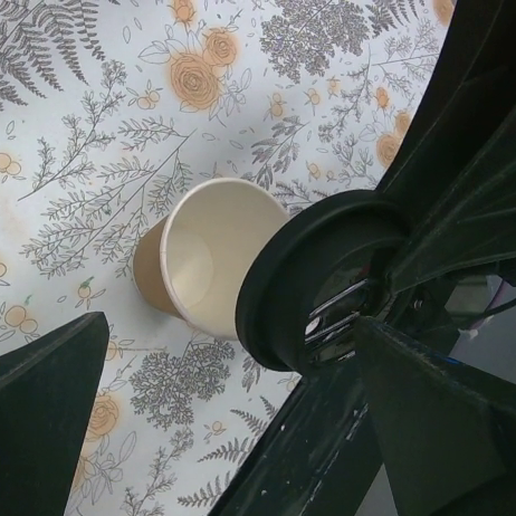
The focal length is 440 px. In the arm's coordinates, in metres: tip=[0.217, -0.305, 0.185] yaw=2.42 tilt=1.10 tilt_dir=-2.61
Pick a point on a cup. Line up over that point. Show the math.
Cup: pixel (193, 259)
Where the gripper would land: (100, 326)
Error right in the image ≈ 0.066 m
Error up in the image ≈ 0.050 m
Image right, in the arm's axes = (cos(yaw), sin(yaw)) = (cos(2.42), sin(2.42)) = (-0.751, 0.661)
Image up, in the arm's axes = (-sin(yaw), cos(yaw)) = (-0.661, -0.751)
Move = error right · image right + error up · image up = 0.066 · (-0.751, 0.661) + 0.050 · (-0.661, -0.751) = (-0.083, 0.006) m
Goal = tip + move = (0.217, -0.305) + (-0.083, 0.006) = (0.134, -0.299) m
Distance to move = √((-0.083)² + 0.006²) = 0.083 m
Already lined up (within 0.02 m)? 0.083 ≥ 0.02, so no
